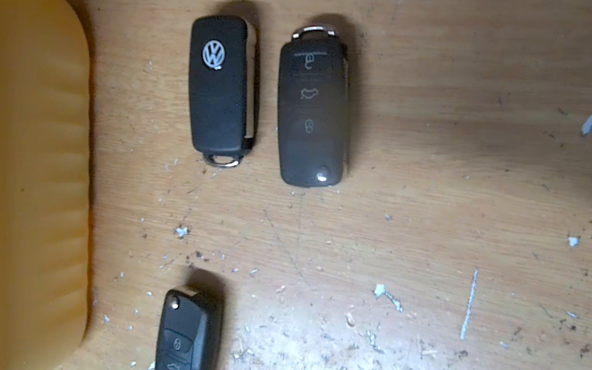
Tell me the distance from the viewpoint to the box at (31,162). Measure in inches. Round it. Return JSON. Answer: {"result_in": 8}
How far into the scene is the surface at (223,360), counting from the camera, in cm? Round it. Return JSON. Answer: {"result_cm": 22}
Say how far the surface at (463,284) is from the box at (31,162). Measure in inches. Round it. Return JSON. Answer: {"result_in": 9}
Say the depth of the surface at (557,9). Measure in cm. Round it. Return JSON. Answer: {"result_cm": 15}
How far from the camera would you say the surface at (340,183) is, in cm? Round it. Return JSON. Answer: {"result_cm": 19}
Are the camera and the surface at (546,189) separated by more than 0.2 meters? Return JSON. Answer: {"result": false}
